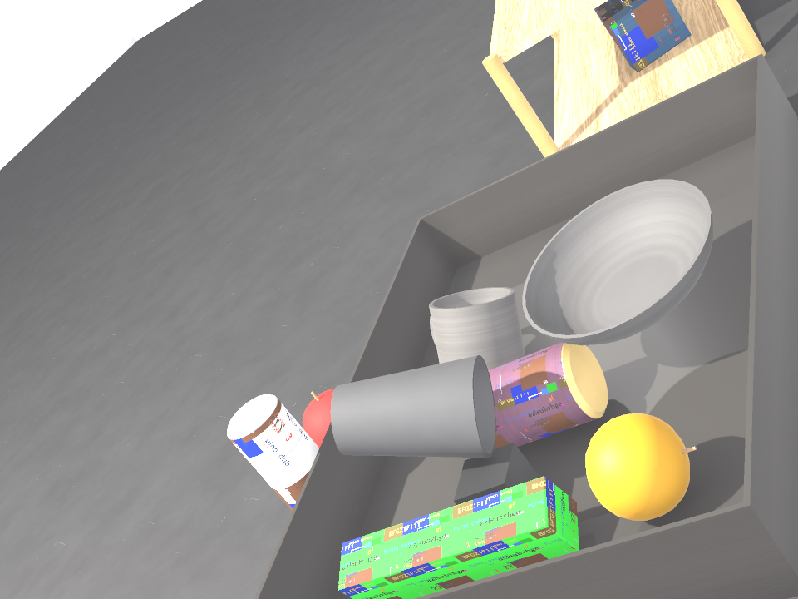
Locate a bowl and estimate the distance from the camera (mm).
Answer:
(620, 264), 1038 mm

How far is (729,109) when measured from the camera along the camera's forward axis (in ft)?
3.95

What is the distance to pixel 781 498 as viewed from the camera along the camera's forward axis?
749 mm

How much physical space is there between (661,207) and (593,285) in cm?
8.4

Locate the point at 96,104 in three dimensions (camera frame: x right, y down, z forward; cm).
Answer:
(-106.5, -68.5, 441.1)

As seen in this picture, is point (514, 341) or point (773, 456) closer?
point (773, 456)

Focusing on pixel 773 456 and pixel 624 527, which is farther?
pixel 624 527

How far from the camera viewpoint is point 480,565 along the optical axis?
900 mm

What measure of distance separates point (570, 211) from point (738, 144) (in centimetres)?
18.7

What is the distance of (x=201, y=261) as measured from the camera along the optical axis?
2.04 meters

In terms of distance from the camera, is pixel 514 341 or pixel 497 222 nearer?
pixel 514 341

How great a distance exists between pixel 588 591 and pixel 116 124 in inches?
126.36

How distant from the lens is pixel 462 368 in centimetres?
92.5

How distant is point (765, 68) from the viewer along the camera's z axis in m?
1.16

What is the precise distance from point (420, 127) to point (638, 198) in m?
0.90

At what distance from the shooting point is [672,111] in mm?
1220

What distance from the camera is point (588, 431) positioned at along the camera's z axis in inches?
38.86

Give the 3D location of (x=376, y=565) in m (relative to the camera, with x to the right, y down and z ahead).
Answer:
(-0.017, 0.197, 0.932)
